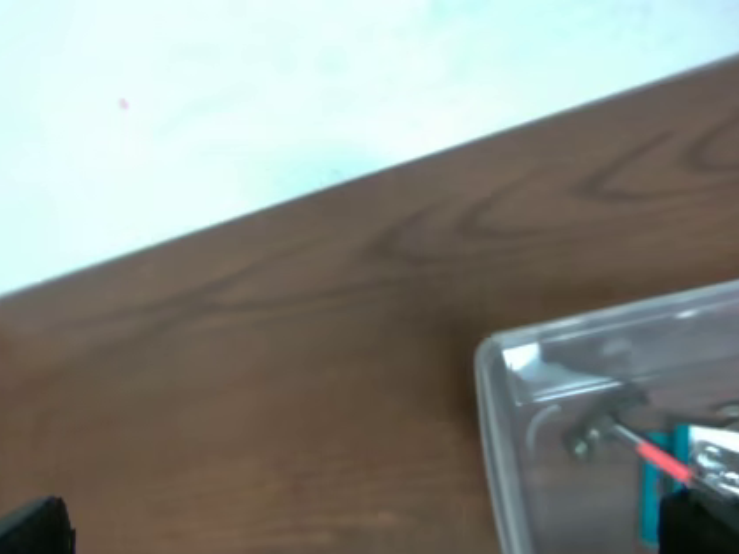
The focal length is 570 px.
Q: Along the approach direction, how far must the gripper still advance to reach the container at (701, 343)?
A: 29.9 cm
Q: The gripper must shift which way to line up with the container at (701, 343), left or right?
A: right
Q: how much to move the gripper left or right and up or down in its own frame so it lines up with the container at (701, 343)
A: 23.6 cm right and 13.0 cm down
